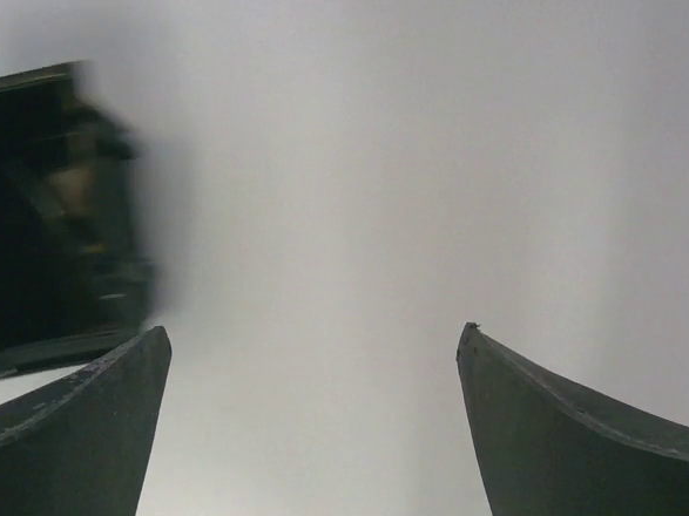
from the fingertips, is the black open-top bin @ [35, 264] under 46cm away
True or false? True.
